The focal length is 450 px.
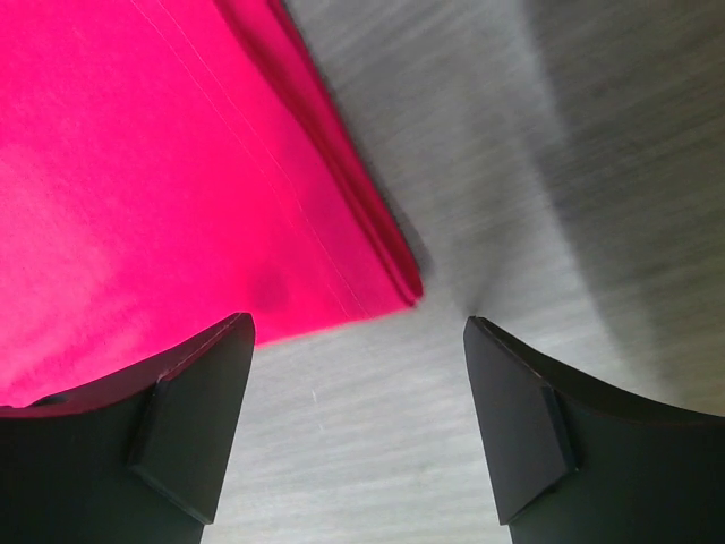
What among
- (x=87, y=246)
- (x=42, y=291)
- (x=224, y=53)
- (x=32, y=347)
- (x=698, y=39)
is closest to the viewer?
(x=698, y=39)

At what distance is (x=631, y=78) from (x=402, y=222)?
0.07 meters

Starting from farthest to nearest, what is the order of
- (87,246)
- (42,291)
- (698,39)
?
(42,291) → (87,246) → (698,39)

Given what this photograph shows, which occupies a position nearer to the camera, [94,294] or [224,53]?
[224,53]

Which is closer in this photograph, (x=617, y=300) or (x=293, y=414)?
(x=617, y=300)

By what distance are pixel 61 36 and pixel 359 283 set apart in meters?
0.12

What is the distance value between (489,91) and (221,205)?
9.4 centimetres

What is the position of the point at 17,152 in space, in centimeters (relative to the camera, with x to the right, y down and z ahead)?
(-12.8, -4.4, 16.1)

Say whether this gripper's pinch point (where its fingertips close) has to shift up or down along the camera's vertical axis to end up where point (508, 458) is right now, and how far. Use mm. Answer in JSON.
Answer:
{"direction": "down", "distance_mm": 27}

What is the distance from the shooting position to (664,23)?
10.4cm

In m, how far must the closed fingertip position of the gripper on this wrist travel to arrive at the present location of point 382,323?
0.02

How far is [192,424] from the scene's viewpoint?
9.9cm

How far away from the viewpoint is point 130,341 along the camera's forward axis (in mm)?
197

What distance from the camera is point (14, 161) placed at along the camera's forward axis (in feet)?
0.54

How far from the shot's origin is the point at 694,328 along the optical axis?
13.9 cm

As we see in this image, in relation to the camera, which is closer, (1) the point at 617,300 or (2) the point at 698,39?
(2) the point at 698,39

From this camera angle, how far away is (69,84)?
14.4 centimetres

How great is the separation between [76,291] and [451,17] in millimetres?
184

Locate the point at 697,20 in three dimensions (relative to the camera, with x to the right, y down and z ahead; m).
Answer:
(0.077, -0.058, 0.102)

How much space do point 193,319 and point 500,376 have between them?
126mm

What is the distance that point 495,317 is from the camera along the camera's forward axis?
153 mm

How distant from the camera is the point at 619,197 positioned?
125mm

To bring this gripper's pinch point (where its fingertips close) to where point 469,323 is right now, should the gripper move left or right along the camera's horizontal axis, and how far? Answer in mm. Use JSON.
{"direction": "right", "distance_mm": 37}

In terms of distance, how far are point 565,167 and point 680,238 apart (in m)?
0.04

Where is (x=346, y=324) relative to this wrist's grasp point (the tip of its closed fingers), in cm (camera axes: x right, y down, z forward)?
(-0.4, 0.2, 2.0)

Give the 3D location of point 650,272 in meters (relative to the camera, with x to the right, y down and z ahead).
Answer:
(0.087, 0.000, 0.133)

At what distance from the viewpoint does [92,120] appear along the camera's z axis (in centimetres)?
14.8
